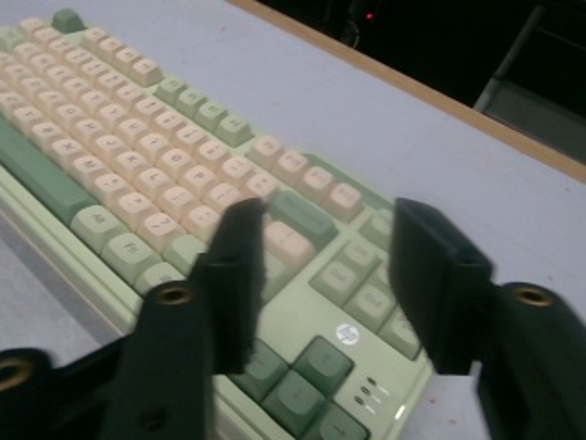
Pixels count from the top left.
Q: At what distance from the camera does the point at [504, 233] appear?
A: Approximately 293mm.
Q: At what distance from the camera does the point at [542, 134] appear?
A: Approximately 1456mm.
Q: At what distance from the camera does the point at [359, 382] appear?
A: Approximately 160mm.
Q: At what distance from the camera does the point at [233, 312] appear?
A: Approximately 76mm.
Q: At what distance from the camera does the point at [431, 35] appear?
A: Approximately 1647mm.
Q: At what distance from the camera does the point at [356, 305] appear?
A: Approximately 180mm.
